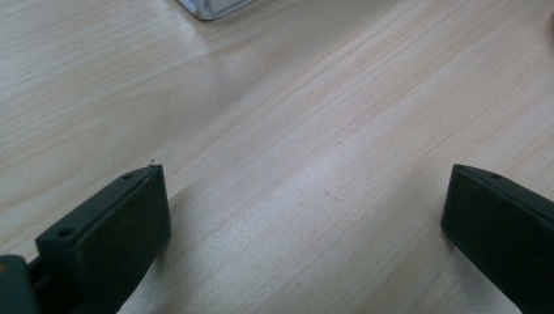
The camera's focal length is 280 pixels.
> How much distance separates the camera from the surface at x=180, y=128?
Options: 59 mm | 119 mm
119 mm
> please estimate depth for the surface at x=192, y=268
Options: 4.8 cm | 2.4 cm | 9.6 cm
9.6 cm
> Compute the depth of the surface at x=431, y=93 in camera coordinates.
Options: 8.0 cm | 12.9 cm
12.9 cm
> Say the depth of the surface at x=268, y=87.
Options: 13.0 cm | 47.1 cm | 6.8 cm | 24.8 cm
13.0 cm
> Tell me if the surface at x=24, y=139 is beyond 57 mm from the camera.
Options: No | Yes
Yes
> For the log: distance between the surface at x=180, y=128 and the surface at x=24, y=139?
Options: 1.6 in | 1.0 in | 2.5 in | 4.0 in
2.5 in
